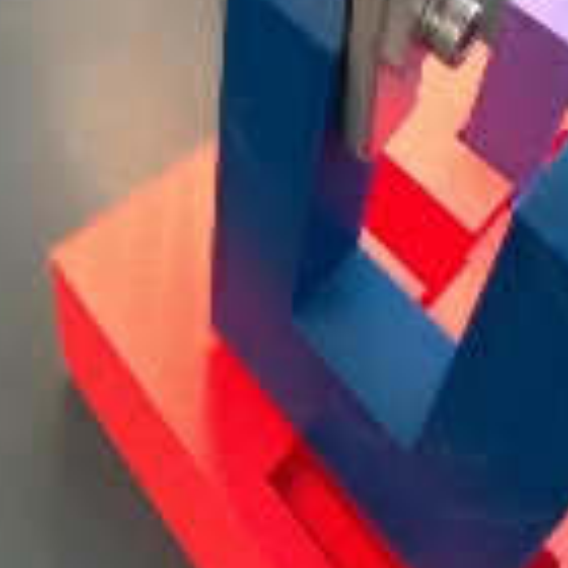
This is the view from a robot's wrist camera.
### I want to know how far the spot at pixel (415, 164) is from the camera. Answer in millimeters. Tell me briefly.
Around 270 mm.

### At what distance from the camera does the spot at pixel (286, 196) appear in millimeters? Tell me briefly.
154 mm.

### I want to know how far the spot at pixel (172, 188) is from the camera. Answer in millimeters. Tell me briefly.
Maybe 243 mm.

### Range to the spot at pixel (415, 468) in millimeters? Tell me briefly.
Approximately 160 mm.

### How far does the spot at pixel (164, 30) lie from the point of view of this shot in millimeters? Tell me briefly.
383 mm or so.

